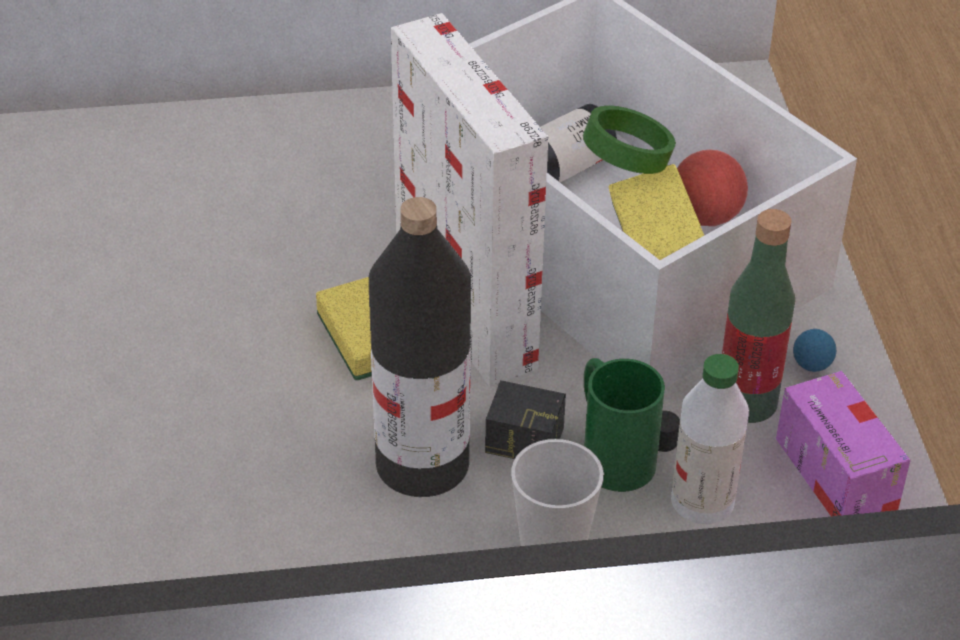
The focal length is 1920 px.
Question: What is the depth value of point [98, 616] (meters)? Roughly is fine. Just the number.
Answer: 1.0

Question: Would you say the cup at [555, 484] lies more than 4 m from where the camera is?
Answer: no

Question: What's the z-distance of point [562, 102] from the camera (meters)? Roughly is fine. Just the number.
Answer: 2.1

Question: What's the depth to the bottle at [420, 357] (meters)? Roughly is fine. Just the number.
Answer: 1.6

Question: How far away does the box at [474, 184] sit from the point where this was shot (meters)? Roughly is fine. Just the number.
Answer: 1.7

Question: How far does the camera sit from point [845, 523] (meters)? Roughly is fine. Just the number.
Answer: 1.0

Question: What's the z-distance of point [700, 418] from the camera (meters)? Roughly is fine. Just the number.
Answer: 1.7

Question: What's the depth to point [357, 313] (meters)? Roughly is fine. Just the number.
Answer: 1.9

